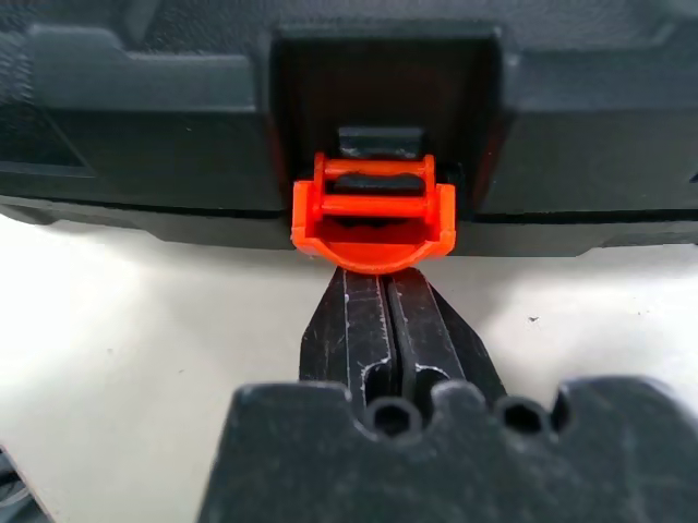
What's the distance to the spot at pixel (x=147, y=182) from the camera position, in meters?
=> Around 0.072 m
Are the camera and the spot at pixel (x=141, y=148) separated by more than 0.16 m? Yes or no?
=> No
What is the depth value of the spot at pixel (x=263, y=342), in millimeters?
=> Around 111 mm
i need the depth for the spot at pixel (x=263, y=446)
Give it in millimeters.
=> Around 46 mm
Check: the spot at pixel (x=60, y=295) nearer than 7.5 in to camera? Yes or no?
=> Yes
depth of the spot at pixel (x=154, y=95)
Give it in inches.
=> Around 2.3 in
